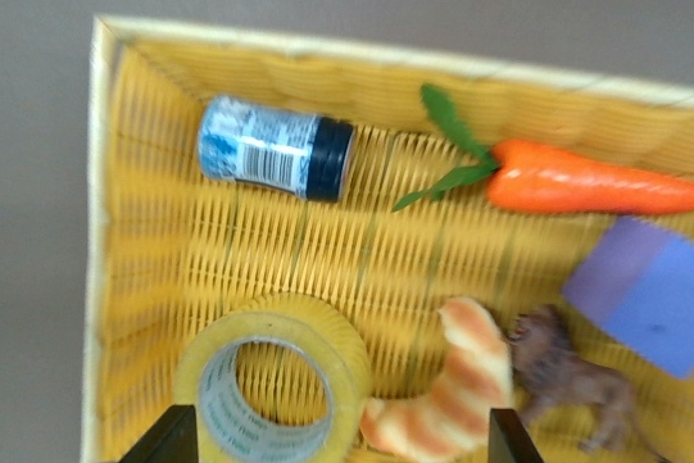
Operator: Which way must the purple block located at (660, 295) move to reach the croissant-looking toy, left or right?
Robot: left
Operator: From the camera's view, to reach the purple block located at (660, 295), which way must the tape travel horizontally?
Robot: right
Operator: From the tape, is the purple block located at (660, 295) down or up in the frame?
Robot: up
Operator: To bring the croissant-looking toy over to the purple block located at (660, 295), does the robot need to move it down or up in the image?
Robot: up
